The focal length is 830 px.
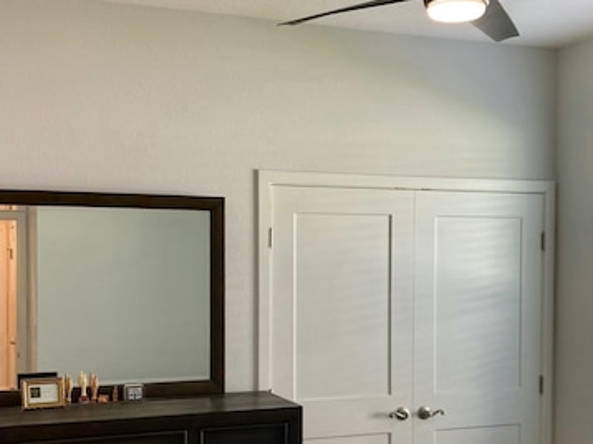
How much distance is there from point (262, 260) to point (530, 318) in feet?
4.93

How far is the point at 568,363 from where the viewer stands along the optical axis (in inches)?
166

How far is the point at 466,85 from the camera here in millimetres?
4226

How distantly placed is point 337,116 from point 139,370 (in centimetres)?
149

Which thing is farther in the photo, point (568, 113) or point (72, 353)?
point (568, 113)

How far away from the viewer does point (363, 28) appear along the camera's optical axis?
4.00 m

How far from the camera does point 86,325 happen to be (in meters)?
3.45

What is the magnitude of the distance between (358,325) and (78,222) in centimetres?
138

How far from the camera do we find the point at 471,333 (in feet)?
13.7

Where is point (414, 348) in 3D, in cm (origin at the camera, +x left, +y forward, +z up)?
(-58, 404, -62)

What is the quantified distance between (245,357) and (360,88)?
1378 millimetres

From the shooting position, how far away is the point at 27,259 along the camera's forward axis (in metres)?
3.38

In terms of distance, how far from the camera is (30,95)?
346cm

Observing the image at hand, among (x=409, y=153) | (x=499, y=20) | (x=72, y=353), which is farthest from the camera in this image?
(x=409, y=153)

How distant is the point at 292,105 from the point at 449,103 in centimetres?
84

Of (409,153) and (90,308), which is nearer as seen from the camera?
(90,308)

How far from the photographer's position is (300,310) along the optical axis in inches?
151

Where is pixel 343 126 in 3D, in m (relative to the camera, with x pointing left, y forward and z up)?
(-0.22, 3.97, 0.44)

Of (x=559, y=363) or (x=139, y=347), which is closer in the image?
(x=139, y=347)

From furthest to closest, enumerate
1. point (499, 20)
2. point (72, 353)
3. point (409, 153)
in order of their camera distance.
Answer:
point (409, 153) > point (72, 353) > point (499, 20)

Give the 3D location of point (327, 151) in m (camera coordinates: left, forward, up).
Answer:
(-0.14, 3.93, 0.33)

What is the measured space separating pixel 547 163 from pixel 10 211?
268cm

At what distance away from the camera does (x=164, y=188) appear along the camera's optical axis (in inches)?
143
